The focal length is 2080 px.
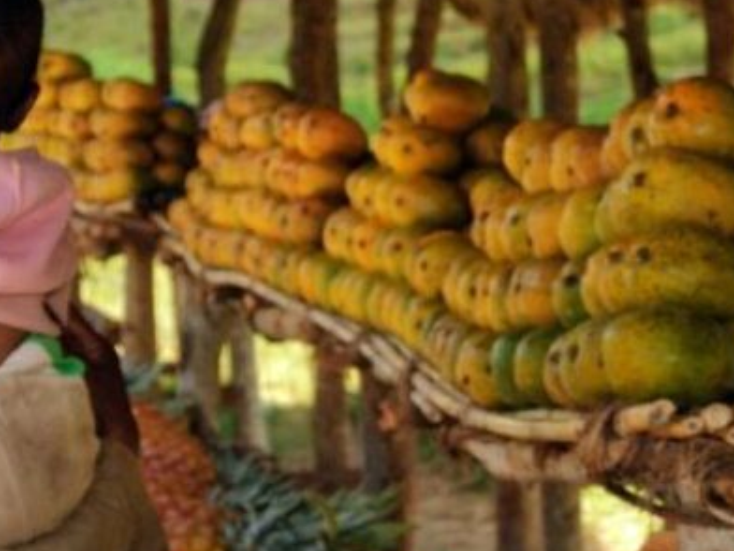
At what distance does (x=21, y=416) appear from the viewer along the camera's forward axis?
1.95 meters

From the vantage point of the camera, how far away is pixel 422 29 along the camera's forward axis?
240 inches

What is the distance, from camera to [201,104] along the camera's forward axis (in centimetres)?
745

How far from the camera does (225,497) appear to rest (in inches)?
223

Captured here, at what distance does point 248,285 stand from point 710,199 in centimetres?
235

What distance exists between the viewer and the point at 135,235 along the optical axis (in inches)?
265

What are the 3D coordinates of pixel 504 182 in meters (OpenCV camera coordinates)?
(0.29, -0.19, 4.39)

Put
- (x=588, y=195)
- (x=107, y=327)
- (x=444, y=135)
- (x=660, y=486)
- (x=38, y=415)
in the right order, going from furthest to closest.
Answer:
(x=107, y=327) > (x=444, y=135) > (x=588, y=195) > (x=660, y=486) > (x=38, y=415)

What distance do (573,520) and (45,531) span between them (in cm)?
371

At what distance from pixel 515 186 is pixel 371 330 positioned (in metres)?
0.50

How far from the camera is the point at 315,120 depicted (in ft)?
17.2

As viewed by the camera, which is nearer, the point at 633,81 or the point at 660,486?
the point at 660,486

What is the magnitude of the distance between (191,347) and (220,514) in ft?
3.32

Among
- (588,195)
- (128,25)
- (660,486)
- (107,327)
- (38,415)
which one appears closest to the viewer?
(38,415)

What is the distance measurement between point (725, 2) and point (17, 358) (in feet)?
21.6

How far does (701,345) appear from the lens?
3.07 metres

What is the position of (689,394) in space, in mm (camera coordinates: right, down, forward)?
(464, 171, 3039)

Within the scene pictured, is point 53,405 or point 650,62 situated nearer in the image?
point 53,405

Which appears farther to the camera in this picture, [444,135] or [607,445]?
[444,135]

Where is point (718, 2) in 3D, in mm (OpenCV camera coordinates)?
(1360, -1059, 8184)

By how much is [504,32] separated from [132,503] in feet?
10.2

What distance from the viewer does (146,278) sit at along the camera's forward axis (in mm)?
7563

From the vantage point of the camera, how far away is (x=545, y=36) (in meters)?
4.99
